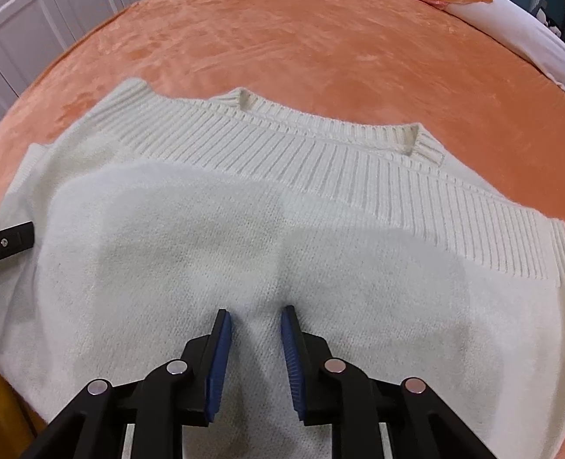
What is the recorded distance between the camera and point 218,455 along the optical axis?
0.267ft

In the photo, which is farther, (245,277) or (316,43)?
(316,43)

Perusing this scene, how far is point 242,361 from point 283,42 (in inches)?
13.78

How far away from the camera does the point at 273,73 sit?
247 mm

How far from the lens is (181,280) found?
118 millimetres

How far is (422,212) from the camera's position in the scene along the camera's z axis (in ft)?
0.482

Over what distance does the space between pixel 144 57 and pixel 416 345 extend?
431mm

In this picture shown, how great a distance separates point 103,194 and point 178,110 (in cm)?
9.2

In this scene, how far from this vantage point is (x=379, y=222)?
0.139 m

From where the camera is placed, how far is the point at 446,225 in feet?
0.471

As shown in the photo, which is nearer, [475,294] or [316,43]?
[475,294]

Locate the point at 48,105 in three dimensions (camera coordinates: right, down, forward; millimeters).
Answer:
(-348, -202, 260)

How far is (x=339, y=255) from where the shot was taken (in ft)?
0.416

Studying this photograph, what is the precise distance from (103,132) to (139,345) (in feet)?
0.533

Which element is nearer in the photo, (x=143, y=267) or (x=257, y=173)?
(x=143, y=267)

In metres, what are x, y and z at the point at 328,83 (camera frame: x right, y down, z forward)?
(0.048, -0.145, 0.238)

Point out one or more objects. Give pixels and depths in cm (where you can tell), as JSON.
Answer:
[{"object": "white pillow", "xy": [540, 42]}, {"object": "orange plush cover", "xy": [300, 51], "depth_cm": 27.2}]

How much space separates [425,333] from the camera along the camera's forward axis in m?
0.112
